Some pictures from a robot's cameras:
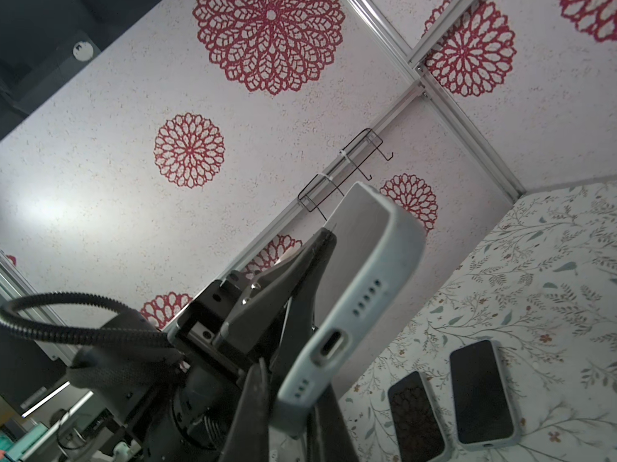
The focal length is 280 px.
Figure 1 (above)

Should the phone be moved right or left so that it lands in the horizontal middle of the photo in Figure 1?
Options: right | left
left
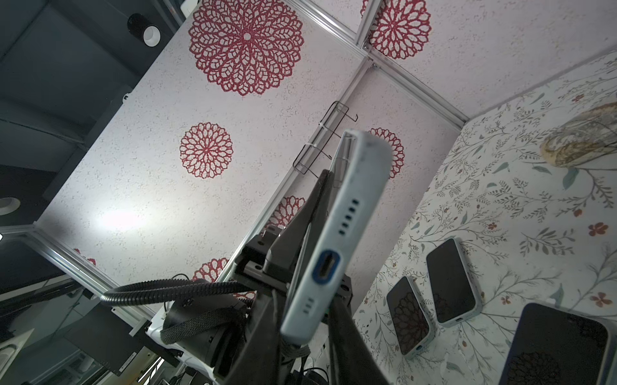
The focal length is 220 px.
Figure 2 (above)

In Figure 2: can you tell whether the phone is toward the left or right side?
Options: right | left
right
